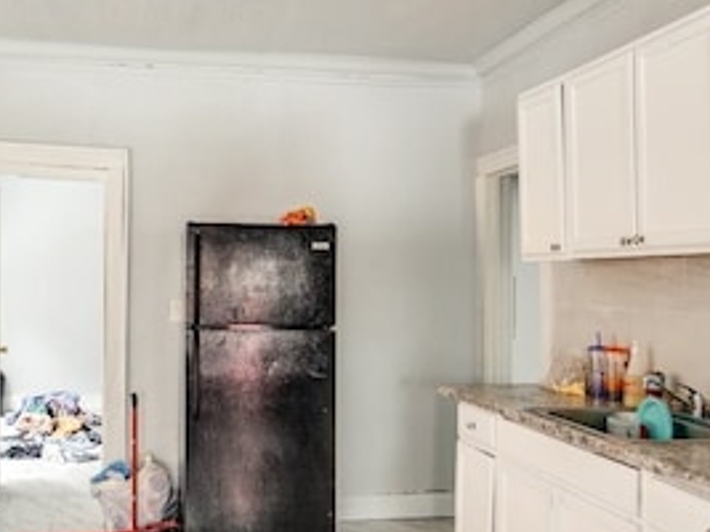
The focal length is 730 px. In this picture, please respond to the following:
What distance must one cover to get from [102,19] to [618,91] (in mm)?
2264

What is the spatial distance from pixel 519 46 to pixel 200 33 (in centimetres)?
160

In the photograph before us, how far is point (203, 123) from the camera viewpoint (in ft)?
13.0

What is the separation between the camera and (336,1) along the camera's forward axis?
323 centimetres

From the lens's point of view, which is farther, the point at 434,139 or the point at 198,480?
the point at 434,139

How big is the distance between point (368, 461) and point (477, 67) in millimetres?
2322

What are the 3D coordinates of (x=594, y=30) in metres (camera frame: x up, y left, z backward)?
(1.01, -1.00, -3.29)

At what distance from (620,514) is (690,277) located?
38.3 inches

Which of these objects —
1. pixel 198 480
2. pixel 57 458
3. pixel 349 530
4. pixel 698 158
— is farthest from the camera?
pixel 57 458

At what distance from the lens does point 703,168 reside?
7.46ft

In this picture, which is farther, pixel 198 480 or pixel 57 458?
pixel 57 458

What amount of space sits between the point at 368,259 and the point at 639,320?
1.59 meters

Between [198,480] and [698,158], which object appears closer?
[698,158]

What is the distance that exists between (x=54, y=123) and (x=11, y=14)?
2.14ft

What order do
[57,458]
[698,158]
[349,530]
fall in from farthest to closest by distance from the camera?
[57,458] → [349,530] → [698,158]

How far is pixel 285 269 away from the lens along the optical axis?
3426mm

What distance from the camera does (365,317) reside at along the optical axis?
13.7 feet

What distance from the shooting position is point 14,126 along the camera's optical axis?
3.67 meters

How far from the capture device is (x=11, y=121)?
3667 mm

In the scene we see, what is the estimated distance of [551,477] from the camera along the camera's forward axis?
8.37ft

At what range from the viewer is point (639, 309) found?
9.90 feet

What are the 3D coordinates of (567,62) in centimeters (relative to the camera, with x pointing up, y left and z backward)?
(93, -94, -347)

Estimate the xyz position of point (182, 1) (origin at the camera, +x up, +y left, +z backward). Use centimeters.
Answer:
(117, 78, -314)
